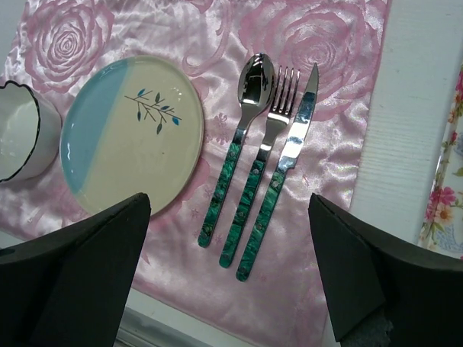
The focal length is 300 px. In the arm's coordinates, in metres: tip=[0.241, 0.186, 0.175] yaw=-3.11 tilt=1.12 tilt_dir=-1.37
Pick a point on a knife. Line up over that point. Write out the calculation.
Knife: pixel (268, 202)
Going straight down, the gripper lands at: (288, 215)
Gap right in the image ≈ -0.020 m
Gap up in the image ≈ 0.013 m
Image right, in the arm's axes = (cos(yaw), sin(yaw)) = (cos(-3.11), sin(-3.11)) = (-1.000, -0.032)
Image up, in the arm's axes = (-sin(yaw), cos(yaw)) = (0.032, -1.000)
Move = gap right × image right + gap up × image up = -0.020 × (-1.000, -0.032) + 0.013 × (0.032, -1.000) = (0.020, -0.012) m
New position = tip + move = (0.241, 0.186) + (0.020, -0.012) = (0.261, 0.174) m
Distance to move = √(0.020² + (-0.012)²) = 0.023 m
Lined up to begin with (within 0.02 m)? 0.023 ≥ 0.02, so no
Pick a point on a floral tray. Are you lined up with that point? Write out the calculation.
Floral tray: pixel (453, 202)
Going straight down, the gripper lands at: (288, 215)
Gap right in the image ≈ 0.143 m
Gap up in the image ≈ 0.009 m
Image right, in the arm's axes = (cos(yaw), sin(yaw)) = (cos(-3.11), sin(-3.11)) = (-1.000, -0.032)
Image up, in the arm's axes = (-sin(yaw), cos(yaw)) = (0.032, -1.000)
Move = gap right × image right + gap up × image up = 0.143 × (-1.000, -0.032) + 0.009 × (0.032, -1.000) = (-0.143, -0.014) m
New position = tip + move = (0.241, 0.186) + (-0.143, -0.014) = (0.098, 0.172) m
Distance to move = √((-0.143)² + (-0.014)²) = 0.144 m
Lined up (within 0.02 m)? 0.144 ≥ 0.02, so no
